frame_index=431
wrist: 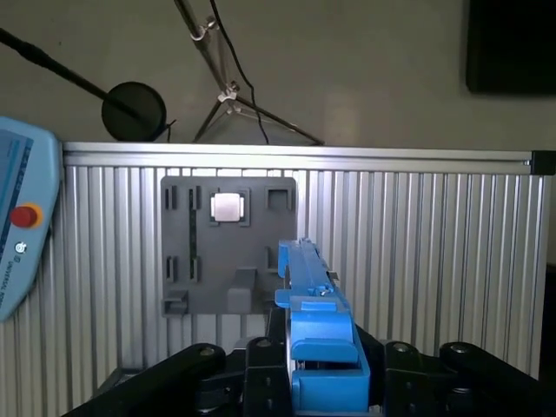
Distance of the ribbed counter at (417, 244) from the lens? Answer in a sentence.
The picture puts the ribbed counter at (417, 244) at a depth of 55.5 cm.

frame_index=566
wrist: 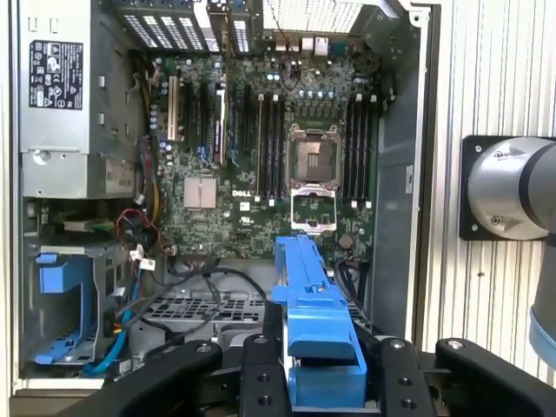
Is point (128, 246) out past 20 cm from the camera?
Yes.

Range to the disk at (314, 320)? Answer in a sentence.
The camera sees the disk at (314, 320) at a depth of 11.6 cm.

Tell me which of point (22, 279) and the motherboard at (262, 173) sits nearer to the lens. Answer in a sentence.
Between point (22, 279) and the motherboard at (262, 173), the one more in the foreground is point (22, 279).

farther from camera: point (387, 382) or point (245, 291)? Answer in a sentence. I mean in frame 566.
Comparing point (387, 382) with point (245, 291), the object at greater depth is point (245, 291).

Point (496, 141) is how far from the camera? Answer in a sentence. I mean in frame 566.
The distance between the lens and point (496, 141) is 52.1 cm.

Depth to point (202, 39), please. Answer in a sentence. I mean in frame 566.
Point (202, 39) appears at a camera distance of 43.9 cm.

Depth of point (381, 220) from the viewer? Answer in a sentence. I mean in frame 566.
The range from the camera to point (381, 220) is 47.7 cm.

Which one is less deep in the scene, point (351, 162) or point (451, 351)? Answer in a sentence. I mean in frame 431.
Comparing point (351, 162) and point (451, 351), the smaller distance from the camera belongs to point (451, 351).

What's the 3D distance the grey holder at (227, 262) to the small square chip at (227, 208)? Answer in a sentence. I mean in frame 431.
The grey holder at (227, 262) and the small square chip at (227, 208) are 8.3 cm apart.

